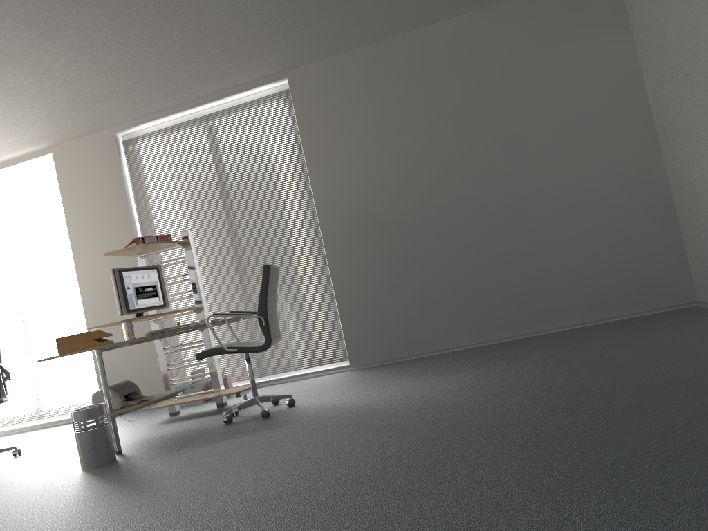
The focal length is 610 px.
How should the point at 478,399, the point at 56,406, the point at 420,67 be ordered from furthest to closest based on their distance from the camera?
the point at 56,406
the point at 420,67
the point at 478,399

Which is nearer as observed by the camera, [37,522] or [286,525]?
[286,525]

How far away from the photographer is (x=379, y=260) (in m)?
5.82

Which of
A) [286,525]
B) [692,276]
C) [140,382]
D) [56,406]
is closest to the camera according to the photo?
[286,525]

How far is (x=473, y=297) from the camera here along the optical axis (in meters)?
5.61

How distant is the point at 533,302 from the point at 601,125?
1.65m

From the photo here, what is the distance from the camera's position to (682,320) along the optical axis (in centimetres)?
450

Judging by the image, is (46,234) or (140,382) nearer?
(140,382)

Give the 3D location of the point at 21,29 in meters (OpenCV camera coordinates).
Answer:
(-2.30, -1.63, 4.25)

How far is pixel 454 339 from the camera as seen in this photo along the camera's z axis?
5654mm

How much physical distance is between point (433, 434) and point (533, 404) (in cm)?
54

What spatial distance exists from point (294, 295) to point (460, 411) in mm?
3204

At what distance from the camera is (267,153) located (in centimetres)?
616

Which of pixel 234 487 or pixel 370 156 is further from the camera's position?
pixel 370 156

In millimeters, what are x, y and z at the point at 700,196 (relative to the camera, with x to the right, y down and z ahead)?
(2541, -510, 4502)

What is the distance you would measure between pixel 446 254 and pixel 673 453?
380 centimetres

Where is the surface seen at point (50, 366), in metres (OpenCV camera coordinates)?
(-3.45, 1.14, 6.96)

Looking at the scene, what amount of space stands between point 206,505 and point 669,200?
452 centimetres

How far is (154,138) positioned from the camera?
6480 mm

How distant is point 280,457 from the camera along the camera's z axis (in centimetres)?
302

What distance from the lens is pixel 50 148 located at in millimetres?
6717

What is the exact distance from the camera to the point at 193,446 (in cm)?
378

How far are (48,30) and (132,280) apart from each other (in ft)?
6.29
